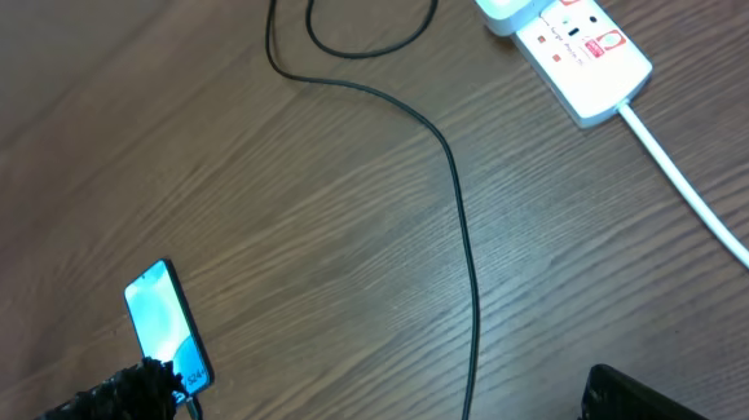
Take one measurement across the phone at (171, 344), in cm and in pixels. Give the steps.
Actual size ≈ 15.5 cm
Endpoints: (143, 271), (190, 395)
Apparent size = √((190 − 143)² + (395 − 271)²) = 133 px
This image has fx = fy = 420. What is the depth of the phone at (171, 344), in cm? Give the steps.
Distance = focal length × actual size ÷ apparent size = 420 × 15.5 ÷ 133 = 48.9 cm
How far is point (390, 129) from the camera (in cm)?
41.5
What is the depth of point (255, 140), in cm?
47.6
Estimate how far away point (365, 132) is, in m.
0.42
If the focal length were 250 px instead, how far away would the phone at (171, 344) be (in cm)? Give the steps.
Distance = focal length × actual size ÷ apparent size = 250 × 15.5 ÷ 133 = 29.1 cm
